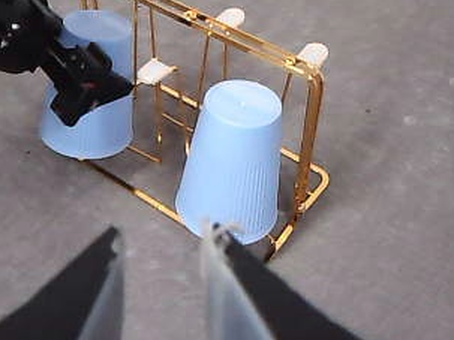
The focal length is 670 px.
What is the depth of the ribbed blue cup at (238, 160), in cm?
48.4
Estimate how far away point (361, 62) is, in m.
0.73
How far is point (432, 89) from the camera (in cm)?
69.5
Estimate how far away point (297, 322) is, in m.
0.09
